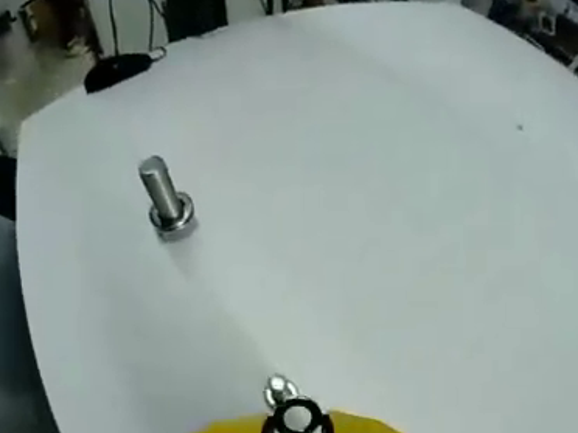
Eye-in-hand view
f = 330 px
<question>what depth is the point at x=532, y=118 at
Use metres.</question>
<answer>Approximately 0.403 m</answer>
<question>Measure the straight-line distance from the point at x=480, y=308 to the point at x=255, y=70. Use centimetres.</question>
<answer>Approximately 39.5 cm</answer>
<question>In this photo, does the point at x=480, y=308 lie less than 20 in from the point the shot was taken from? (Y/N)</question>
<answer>Y</answer>
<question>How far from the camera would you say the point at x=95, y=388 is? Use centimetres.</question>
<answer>Approximately 17.7 cm</answer>
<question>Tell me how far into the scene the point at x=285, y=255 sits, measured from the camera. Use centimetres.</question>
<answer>Approximately 24.4 cm</answer>
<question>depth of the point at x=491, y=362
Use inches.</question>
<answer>Approximately 7.5 in</answer>
